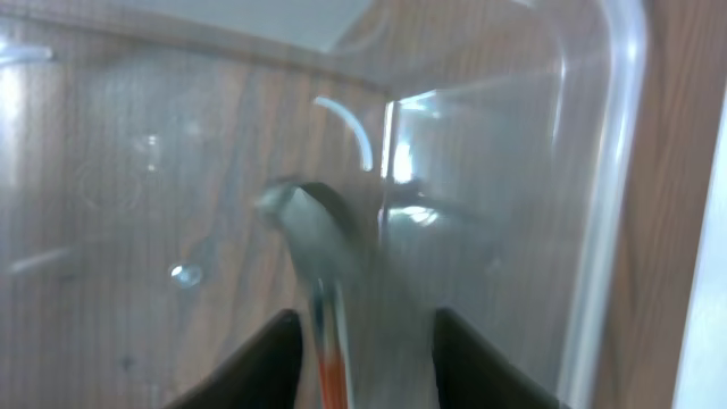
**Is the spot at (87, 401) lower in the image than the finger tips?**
yes

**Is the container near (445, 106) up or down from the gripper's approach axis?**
up

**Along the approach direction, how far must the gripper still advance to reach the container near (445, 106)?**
11.0 cm

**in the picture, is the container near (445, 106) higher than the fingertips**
yes

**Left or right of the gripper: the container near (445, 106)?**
right

